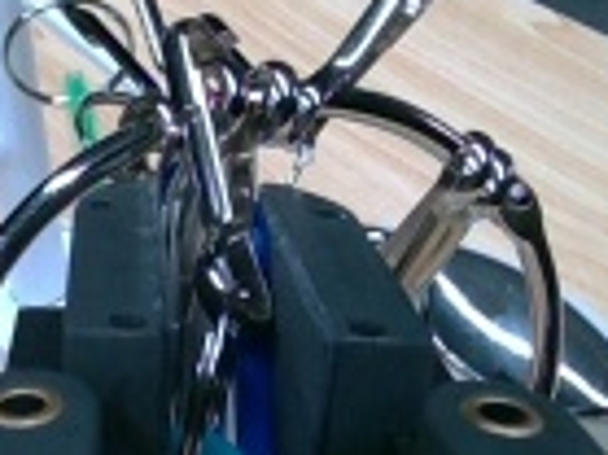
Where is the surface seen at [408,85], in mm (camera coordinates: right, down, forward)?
(42, -60, 414)

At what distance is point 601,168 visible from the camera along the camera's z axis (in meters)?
0.386

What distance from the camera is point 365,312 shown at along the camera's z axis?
8.5 cm

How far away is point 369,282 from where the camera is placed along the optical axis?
0.297ft

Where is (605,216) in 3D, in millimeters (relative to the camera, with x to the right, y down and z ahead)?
(107, -4, 370)

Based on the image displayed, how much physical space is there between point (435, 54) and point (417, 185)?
8.3 centimetres

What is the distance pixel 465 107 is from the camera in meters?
0.407

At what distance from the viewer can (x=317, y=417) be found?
8.2cm

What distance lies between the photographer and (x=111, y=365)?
0.077 metres

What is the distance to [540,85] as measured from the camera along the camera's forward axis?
0.418 m

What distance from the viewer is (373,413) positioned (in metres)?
0.082

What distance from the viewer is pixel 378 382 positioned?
0.266 feet

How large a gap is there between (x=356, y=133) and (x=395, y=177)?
0.027 meters

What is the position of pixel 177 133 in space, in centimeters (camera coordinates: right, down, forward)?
(-1.7, -1.2, 12.2)
